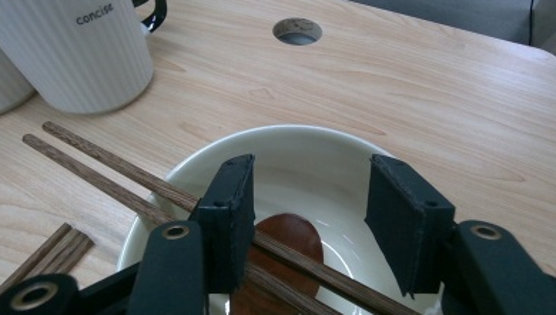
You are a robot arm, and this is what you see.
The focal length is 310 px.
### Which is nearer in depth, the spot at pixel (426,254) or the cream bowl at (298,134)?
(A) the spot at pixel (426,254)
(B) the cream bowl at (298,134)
(A) the spot at pixel (426,254)

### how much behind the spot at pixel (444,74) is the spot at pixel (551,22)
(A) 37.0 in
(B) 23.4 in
(A) 37.0 in

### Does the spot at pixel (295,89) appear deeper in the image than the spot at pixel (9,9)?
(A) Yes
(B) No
(A) Yes

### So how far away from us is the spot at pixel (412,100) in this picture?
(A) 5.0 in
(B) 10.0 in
(B) 10.0 in

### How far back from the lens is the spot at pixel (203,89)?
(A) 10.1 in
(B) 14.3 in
(A) 10.1 in

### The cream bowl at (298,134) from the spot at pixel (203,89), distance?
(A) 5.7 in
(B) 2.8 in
(A) 5.7 in

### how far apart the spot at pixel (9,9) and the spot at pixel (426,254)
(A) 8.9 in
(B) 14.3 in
(A) 8.9 in

